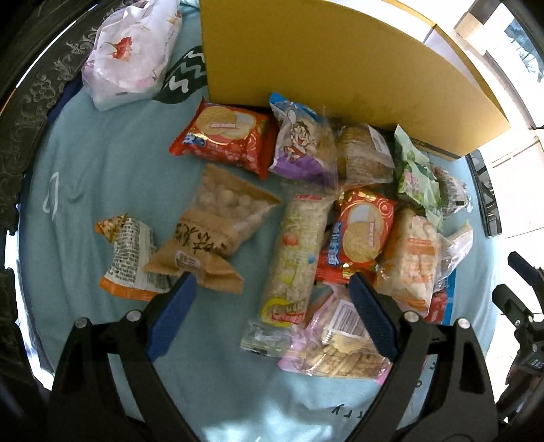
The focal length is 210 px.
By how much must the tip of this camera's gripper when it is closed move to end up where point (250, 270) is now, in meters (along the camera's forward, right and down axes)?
(0.020, -0.016, 0.003)

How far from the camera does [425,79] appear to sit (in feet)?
0.328

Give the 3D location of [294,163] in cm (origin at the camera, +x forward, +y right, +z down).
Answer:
(14.0, 1.5, -3.8)

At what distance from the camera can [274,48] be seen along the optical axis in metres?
0.101

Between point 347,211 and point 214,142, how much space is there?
11.0 centimetres

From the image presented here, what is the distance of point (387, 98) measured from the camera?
0.133 m

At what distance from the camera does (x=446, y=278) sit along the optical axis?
0.452ft

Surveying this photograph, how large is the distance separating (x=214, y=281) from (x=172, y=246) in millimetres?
35

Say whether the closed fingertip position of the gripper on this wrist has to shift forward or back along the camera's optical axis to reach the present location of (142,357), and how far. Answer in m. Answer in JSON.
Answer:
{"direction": "back", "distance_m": 0.084}

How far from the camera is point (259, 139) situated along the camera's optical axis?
0.478ft

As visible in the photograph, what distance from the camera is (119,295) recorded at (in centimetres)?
9.9

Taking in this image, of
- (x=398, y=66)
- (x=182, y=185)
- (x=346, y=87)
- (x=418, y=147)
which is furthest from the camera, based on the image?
(x=418, y=147)

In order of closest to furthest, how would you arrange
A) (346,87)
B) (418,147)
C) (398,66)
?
(398,66)
(346,87)
(418,147)

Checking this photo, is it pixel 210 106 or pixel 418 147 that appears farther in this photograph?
pixel 418 147

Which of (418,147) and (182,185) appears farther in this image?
(418,147)

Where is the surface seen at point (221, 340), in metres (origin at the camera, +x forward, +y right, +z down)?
(0.135, -0.038, 0.091)

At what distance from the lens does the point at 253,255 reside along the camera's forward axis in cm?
15.3

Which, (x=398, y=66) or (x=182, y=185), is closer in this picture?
(x=398, y=66)

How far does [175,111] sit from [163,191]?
84 mm

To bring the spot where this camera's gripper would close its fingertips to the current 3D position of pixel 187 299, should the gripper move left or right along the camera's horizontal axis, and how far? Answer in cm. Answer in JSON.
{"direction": "left", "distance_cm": 4.1}

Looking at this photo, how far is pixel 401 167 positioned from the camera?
6.17 inches

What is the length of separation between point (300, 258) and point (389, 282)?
6.4 centimetres

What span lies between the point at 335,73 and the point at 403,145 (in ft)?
0.321

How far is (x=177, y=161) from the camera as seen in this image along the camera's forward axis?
0.161 metres

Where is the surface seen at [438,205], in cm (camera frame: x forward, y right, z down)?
(16.2, 16.7, -1.2)

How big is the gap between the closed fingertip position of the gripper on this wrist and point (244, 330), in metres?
0.052

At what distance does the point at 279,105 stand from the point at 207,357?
20.0cm
